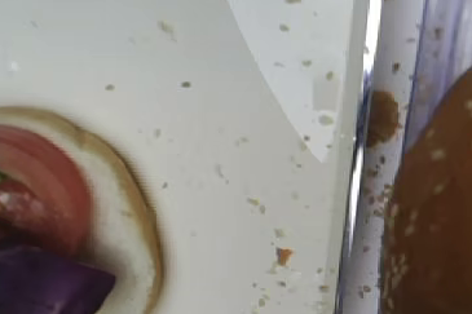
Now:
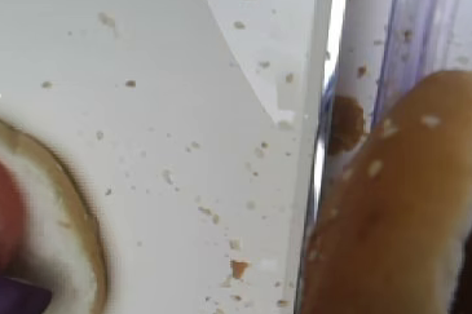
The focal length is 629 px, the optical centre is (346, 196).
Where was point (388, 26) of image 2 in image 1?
[421, 24]
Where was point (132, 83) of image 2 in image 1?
[187, 84]
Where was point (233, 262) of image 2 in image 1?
[278, 250]
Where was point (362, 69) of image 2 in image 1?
[396, 65]
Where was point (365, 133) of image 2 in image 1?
[400, 126]
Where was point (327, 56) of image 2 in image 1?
[366, 51]
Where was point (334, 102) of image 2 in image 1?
[371, 97]
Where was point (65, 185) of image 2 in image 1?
[127, 178]
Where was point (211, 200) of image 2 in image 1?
[257, 191]
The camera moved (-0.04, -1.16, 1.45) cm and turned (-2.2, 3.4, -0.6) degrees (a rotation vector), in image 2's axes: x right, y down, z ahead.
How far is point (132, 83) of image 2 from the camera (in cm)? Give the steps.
Match in image 1: (187, 84)
Lens distortion: small
Corrected for the turn = (187, 84) rotated by (2.2, -3.4, 0.6) degrees = (147, 55)
Parallax in y = 55 − 83 = -28 px
Pixels from centre = 55 − 196 = -141 px
Depth = (focal length × move down − pixels from centre × move ahead) ÷ parallax = (629 × (-1.16) − (-141) × 1.45) ÷ (-28) = (-729.64 − (-204.45)) ÷ (-28) = -525.19 ÷ (-28) = 18.8 cm
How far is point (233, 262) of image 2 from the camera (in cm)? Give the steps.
Match in image 1: (278, 250)
Lens distortion: small
Corrected for the turn = (278, 250) rotated by (2.2, -3.4, 0.6) degrees = (240, 225)
Parallax in y = 225 − 262 = -37 px
Pixels from centre = 225 − 196 = 29 px
Depth = (focal length × move down − pixels from centre × move ahead) ÷ parallax = (629 × (-1.16) − 29 × 1.45) ÷ (-37) = (-729.64 − 42.05) ÷ (-37) = -771.69 ÷ (-37) = 20.9 cm
